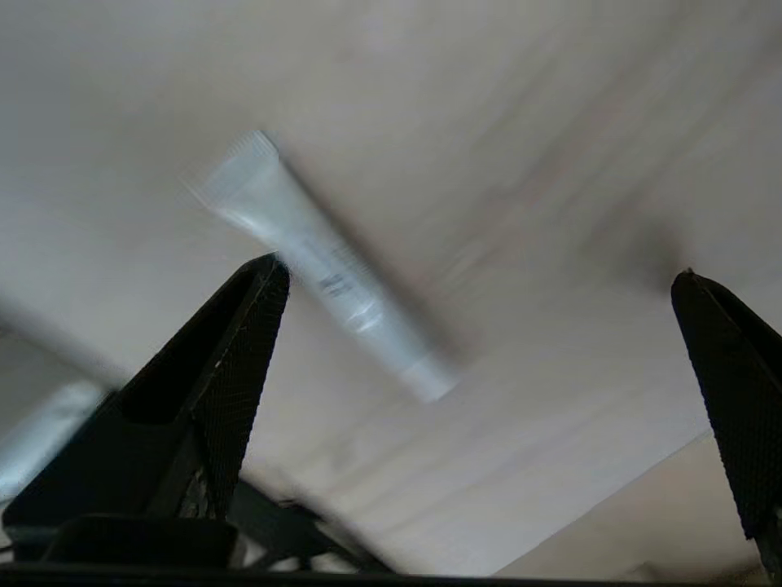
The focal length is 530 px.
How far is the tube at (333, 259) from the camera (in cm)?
12.5
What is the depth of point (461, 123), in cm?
11.1
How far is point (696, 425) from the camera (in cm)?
13.9
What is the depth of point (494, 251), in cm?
12.2
